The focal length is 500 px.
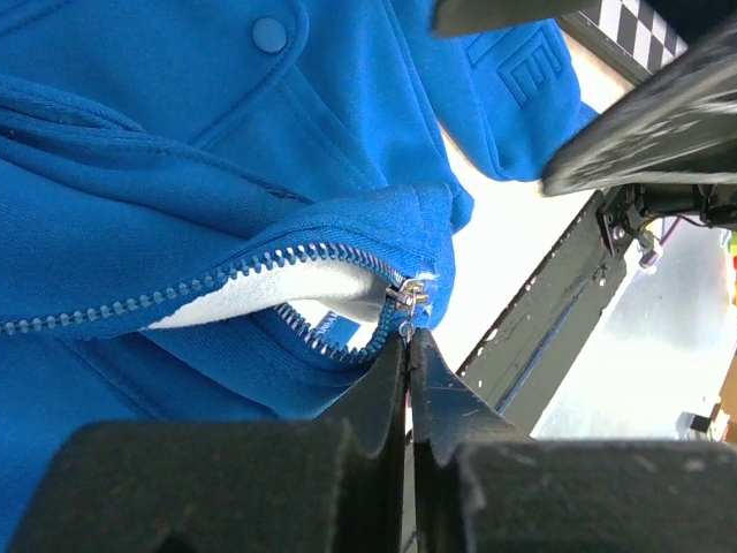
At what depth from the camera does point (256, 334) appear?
0.566 feet

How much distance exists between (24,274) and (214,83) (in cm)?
11.5

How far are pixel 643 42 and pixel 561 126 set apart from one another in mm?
210

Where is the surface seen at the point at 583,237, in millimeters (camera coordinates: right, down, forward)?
(210, -38, 467)

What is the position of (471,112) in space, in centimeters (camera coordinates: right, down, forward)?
(6.9, -10.9, 32.4)

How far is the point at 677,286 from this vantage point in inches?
25.91

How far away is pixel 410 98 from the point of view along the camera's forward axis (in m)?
0.29

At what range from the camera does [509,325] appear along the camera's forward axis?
40.6 centimetres

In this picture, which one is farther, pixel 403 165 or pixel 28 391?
pixel 403 165

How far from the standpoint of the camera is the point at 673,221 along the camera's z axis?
2.022ft

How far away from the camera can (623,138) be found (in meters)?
0.11

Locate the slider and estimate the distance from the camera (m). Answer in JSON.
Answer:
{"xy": [411, 293], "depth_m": 0.144}

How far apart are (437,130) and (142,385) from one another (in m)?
0.22

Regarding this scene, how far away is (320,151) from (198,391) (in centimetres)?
13.4

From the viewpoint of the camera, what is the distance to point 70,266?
16.0 centimetres

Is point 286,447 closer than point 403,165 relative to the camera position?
Yes

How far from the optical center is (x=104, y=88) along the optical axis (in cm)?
20.2

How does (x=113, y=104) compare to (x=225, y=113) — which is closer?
(x=113, y=104)
